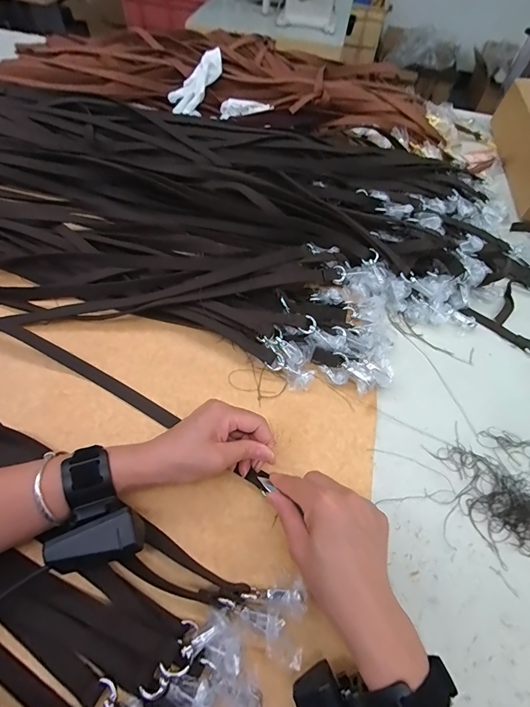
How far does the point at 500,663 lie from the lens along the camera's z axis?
0.287 meters

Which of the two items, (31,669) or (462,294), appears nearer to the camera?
(31,669)

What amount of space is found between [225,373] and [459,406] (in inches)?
10.95

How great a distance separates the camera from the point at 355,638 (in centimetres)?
23.0

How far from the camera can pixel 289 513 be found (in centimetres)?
30.1

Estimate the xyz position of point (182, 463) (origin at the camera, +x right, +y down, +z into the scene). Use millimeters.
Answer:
(-71, 95, 305)

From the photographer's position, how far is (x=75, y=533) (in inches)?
11.05

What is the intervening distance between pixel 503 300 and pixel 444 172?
250 millimetres

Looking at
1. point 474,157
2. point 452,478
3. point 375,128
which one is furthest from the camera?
point 474,157

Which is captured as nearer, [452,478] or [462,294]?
[452,478]

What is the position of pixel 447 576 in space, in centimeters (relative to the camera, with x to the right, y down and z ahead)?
(16.4, 20.1, 31.9)

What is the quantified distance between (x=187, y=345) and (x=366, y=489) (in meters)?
0.259

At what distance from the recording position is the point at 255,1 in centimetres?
121.8

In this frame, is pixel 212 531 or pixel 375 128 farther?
pixel 375 128

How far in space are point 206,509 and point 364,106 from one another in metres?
0.756

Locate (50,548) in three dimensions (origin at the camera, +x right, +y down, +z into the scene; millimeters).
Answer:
(-166, 151, 275)

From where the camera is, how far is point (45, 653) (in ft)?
0.877

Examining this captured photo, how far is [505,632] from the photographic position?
299 mm

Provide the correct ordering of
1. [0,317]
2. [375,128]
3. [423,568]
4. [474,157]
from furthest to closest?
[474,157] → [375,128] → [0,317] → [423,568]

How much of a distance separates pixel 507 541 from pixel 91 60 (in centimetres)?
111.1

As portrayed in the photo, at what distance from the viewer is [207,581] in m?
0.303

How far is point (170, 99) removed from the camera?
731mm

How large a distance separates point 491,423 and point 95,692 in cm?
44.2
